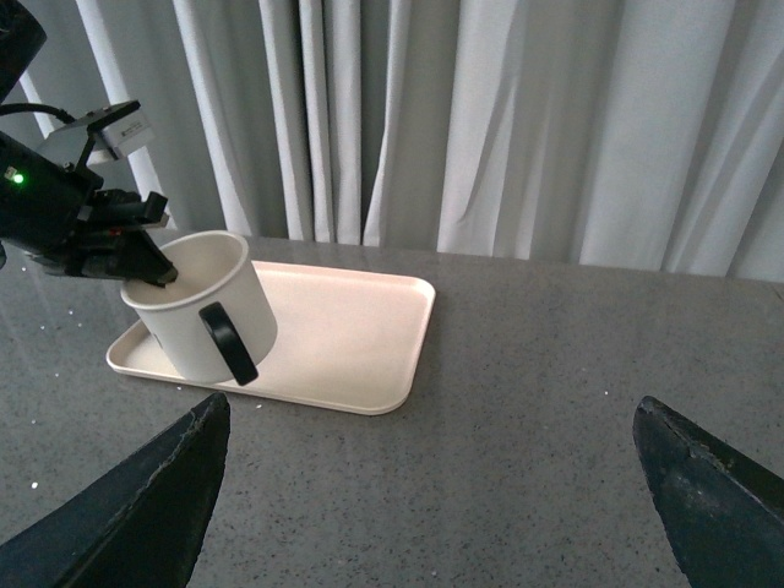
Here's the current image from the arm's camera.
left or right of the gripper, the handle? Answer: left
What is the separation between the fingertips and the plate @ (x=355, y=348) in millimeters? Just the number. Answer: 402
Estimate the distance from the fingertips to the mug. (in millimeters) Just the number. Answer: 277
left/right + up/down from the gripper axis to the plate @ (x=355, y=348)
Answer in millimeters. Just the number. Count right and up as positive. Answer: [-46, -223]
